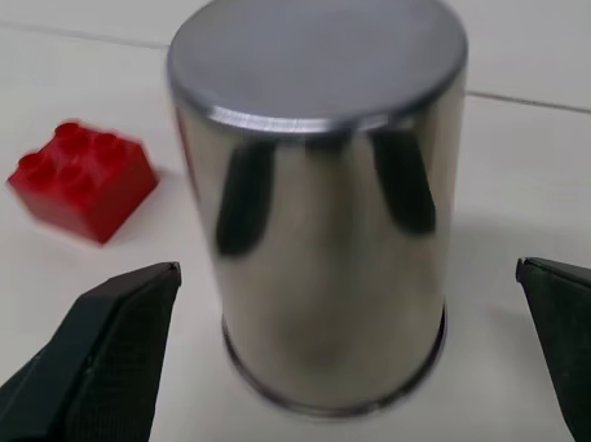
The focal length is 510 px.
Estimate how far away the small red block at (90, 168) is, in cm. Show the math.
Actual size ≈ 3.9 cm
Edge pixels: (45, 221), (119, 136)
Size in pixels = sqrt((119 - 45)^2 + (221 - 136)^2) = 113 px
Depth = focal length * actual size / size in pixels = 510 * 3.9 / 113 = 17.6 cm
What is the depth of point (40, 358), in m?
0.065
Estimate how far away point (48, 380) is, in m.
0.062
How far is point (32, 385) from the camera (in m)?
0.061
